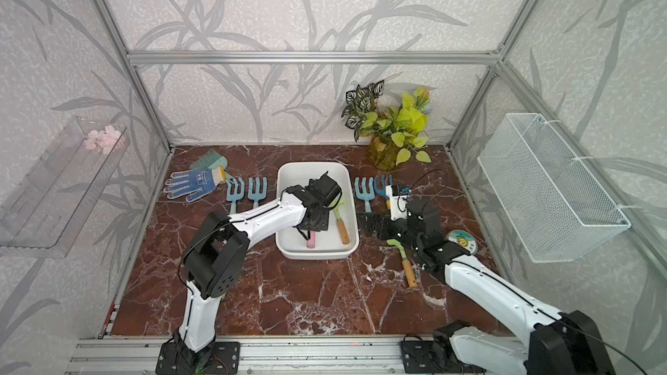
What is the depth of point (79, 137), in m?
0.79
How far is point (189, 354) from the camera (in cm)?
62.6
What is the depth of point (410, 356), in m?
0.75
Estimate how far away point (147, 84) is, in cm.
104.2
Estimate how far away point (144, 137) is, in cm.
111.2
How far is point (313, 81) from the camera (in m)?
1.05
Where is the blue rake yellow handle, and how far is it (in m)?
(376, 179), 1.096 m
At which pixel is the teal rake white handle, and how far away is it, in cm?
(235, 198), 106.2 cm
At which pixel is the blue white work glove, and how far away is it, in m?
(191, 185), 1.100 m
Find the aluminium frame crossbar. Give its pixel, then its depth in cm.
(469, 58), 95.8 cm
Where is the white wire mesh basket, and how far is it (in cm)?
(544, 207), 79.3 cm
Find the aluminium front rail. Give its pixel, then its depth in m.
(377, 357), 0.767 m
